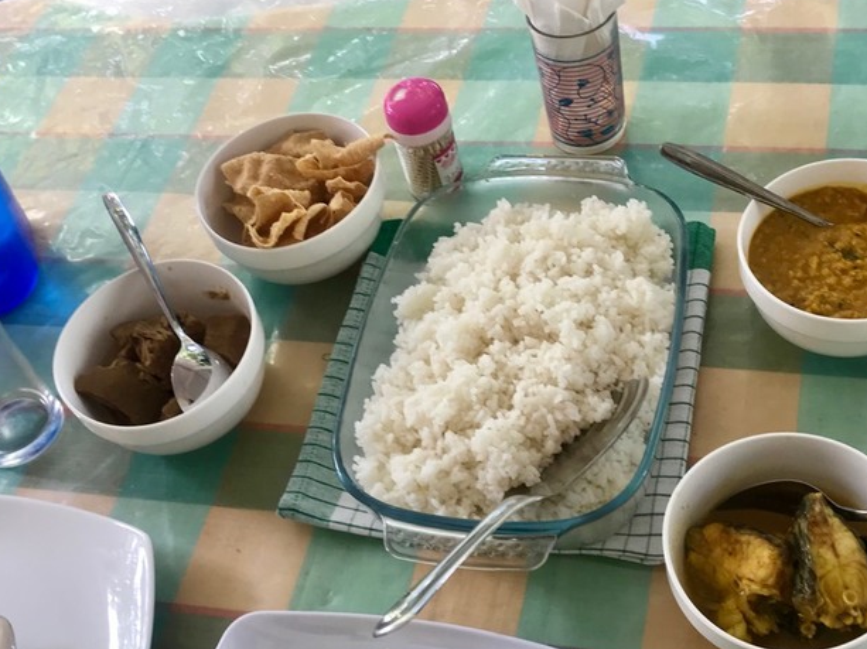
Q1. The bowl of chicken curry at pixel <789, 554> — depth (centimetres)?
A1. 80.7

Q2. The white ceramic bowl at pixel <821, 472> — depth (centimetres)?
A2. 83.7

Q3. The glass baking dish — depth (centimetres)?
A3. 98.9

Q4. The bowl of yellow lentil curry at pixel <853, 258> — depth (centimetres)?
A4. 93.9

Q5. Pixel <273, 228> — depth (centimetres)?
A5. 100.5

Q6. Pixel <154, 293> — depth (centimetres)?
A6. 98.8

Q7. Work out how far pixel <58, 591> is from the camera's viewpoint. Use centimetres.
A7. 91.1

